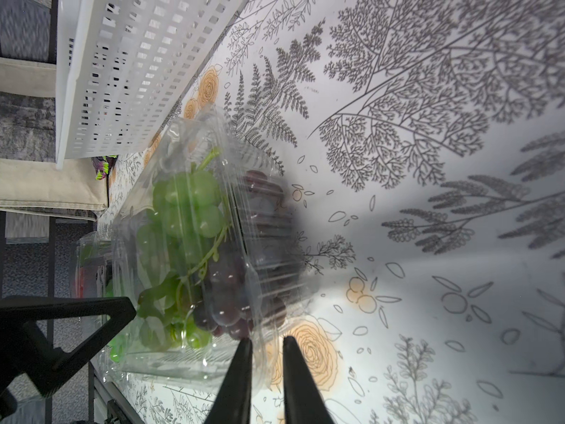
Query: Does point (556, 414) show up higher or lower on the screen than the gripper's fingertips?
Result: lower
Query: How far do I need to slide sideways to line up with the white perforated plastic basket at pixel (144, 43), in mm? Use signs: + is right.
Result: -100
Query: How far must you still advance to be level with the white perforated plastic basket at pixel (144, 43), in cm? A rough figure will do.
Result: 17
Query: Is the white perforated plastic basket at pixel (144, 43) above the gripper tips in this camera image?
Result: yes
